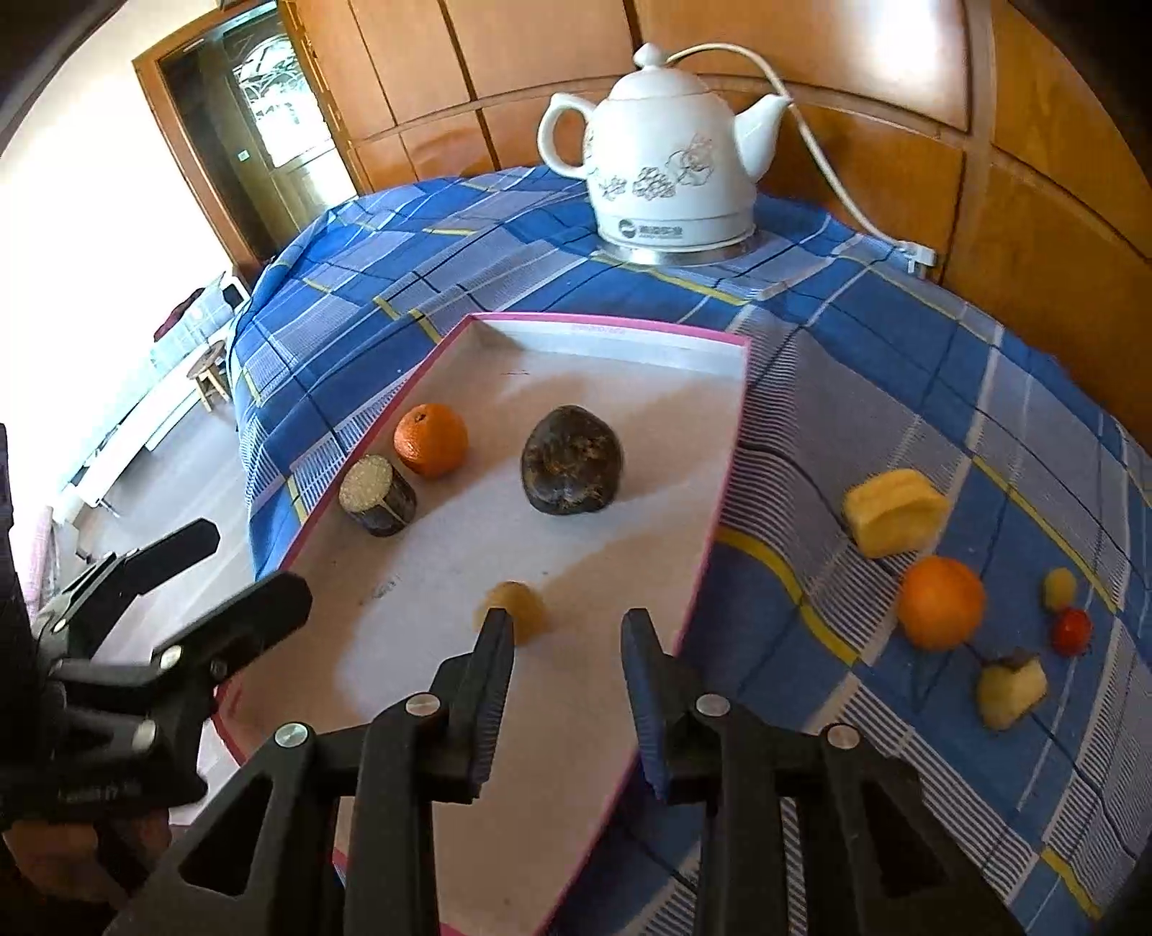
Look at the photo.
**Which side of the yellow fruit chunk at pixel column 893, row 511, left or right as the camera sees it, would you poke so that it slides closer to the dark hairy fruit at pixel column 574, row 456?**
Right

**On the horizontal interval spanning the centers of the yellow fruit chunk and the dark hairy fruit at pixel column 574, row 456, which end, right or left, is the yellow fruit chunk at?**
Right

